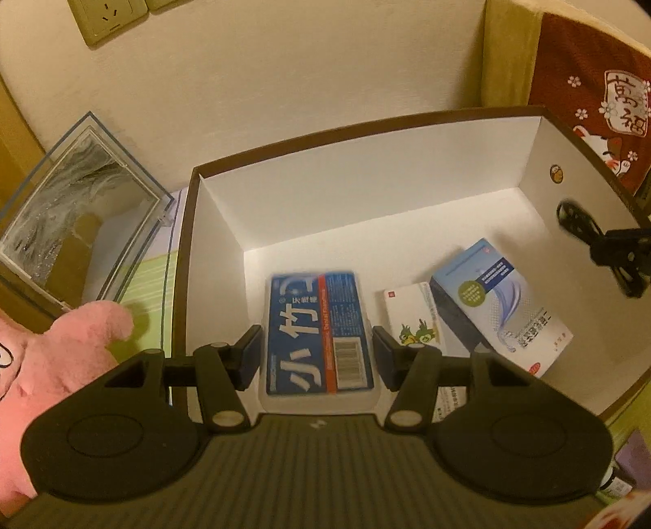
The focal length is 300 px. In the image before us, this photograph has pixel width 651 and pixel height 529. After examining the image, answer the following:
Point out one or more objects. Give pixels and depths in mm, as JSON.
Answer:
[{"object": "box", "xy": [212, 227], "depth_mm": 233}, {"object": "small carton", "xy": [411, 318], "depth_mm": 220}, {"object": "floss case", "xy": [320, 333], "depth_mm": 138}]

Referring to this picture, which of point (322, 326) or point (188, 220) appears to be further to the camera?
point (188, 220)

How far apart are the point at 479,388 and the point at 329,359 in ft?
0.245

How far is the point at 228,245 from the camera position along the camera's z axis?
268 mm

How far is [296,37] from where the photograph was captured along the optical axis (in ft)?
0.924

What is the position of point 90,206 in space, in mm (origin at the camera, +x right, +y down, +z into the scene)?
(-255, -60, 269)

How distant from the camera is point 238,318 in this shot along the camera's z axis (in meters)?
0.244

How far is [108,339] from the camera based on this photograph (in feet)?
0.676

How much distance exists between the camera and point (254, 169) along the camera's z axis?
9.08 inches

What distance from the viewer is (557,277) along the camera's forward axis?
0.237 m

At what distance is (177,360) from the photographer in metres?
0.090

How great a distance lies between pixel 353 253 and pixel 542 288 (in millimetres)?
195

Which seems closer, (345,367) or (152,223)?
(345,367)

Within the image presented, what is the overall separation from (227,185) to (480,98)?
0.417 meters

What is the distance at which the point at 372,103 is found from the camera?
0.373 m

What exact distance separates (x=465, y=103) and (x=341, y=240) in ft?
1.061

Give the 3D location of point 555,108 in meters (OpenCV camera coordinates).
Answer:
(0.247, -0.157, 0.212)

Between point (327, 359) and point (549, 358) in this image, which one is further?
point (549, 358)
